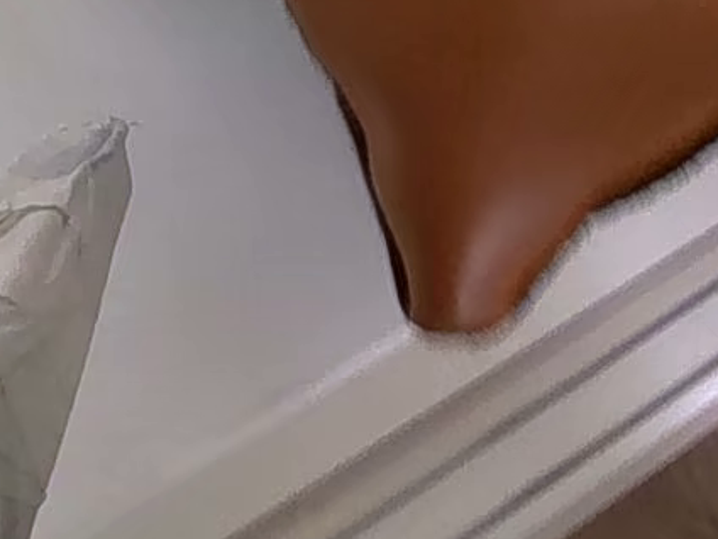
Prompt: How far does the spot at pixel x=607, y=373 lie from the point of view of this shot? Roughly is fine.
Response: approx. 68 centimetres

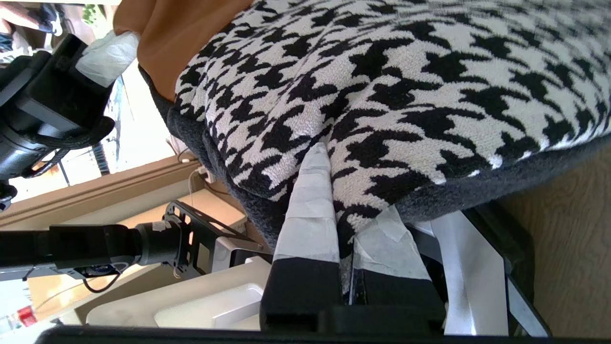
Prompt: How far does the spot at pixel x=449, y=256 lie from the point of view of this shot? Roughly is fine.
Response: approx. 49 centimetres

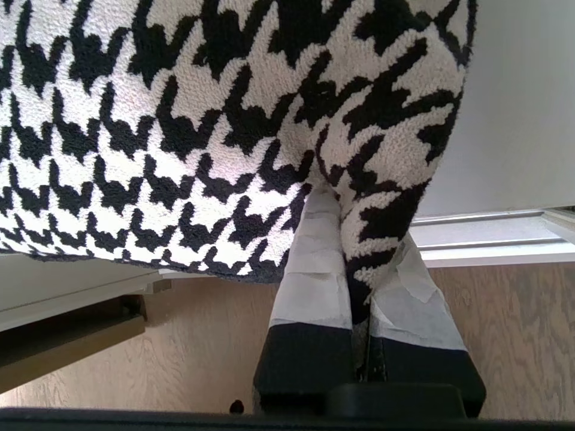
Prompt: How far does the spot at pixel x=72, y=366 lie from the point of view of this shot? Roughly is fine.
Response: approx. 108 centimetres

